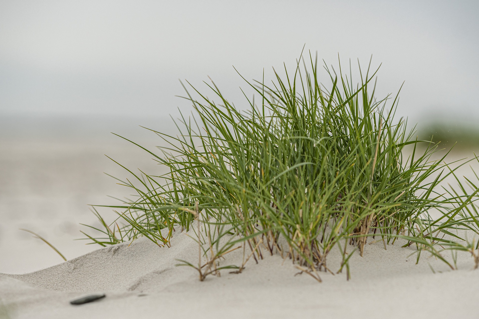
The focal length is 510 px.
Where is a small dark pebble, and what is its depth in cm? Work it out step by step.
Position in the image: (87, 299)
Edge pixels: (70, 302), (104, 295)
Span in pixels = √((104 − 70)² + (302 − 295)²) = 35 px
Physical span ≈ 4.7 cm
Depth = focal length × physical span / span in pixels = 510 × 4.7 / 35 = 68.5 cm
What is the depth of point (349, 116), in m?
0.84
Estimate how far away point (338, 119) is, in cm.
86.8
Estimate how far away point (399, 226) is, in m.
0.85
